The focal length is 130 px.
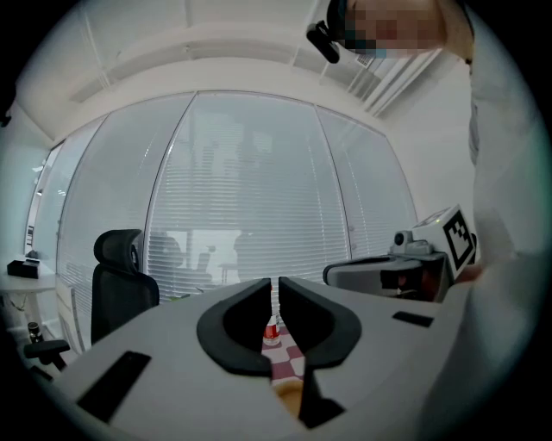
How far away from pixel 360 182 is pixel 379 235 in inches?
16.07

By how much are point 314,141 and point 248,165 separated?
0.524 metres

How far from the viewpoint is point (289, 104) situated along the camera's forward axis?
0.895m

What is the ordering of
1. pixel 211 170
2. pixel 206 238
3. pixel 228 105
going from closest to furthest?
pixel 206 238, pixel 211 170, pixel 228 105

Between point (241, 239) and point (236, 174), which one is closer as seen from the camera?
point (241, 239)

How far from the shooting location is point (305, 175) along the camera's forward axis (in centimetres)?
74.0

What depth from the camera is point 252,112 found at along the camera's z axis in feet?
2.570

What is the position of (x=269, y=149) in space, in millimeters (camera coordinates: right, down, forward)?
(-32, -419, 729)

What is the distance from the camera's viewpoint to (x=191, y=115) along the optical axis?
67.0cm

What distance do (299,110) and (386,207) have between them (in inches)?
42.22

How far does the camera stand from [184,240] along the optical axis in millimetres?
518

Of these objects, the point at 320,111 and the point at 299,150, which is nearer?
the point at 299,150

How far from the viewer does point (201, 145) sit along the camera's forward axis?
25.14 inches

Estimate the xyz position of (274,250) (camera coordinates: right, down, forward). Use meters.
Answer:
(-0.001, 0.147, 0.598)

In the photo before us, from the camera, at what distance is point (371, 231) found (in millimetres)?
759

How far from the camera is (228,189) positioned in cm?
61.9

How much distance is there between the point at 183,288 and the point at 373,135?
2.052 metres
